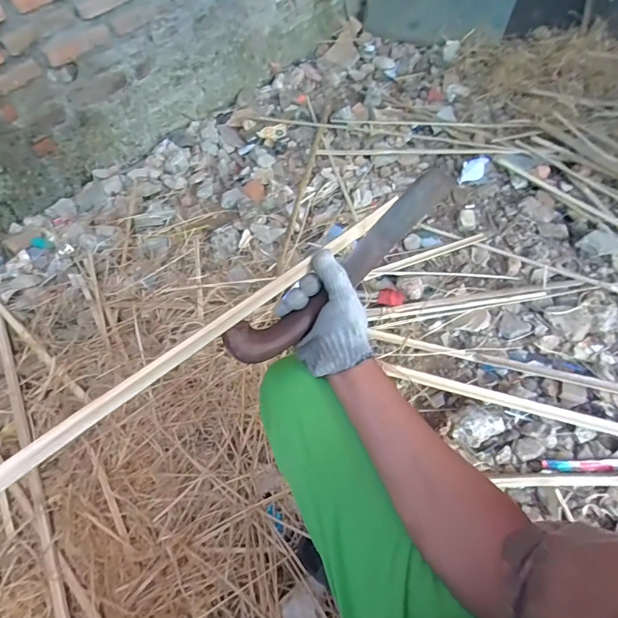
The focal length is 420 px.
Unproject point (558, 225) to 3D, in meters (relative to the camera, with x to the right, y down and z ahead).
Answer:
(0.696, -0.234, 1.166)

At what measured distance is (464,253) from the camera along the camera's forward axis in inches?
45.65

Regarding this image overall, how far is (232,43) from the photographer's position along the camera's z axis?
1647mm

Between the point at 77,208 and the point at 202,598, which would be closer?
the point at 202,598

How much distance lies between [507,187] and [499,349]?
25.18 inches

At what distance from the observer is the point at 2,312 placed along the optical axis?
3.482ft

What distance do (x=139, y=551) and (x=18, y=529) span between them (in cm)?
24.5

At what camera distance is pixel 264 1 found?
1.691 meters

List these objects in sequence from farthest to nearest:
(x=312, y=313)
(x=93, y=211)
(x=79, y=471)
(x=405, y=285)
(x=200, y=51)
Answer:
(x=200, y=51) → (x=93, y=211) → (x=405, y=285) → (x=79, y=471) → (x=312, y=313)

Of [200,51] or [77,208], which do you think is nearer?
[77,208]

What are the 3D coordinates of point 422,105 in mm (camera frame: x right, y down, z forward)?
(467, -833, 1710)

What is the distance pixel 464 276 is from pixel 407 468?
2.625ft

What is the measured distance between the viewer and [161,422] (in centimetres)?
86.7

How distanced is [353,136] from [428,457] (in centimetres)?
139.5

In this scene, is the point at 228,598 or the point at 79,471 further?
the point at 79,471

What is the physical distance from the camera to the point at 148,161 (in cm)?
150.7

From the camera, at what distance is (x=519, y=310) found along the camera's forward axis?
101.9 cm

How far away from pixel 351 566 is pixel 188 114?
65.24 inches

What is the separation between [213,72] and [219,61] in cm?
5.0

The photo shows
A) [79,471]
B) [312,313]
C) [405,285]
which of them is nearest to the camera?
[312,313]

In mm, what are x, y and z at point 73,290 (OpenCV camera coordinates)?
(-638, -50, 1131)

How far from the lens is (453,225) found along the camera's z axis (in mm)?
1227

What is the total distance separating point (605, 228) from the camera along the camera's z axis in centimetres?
115.5
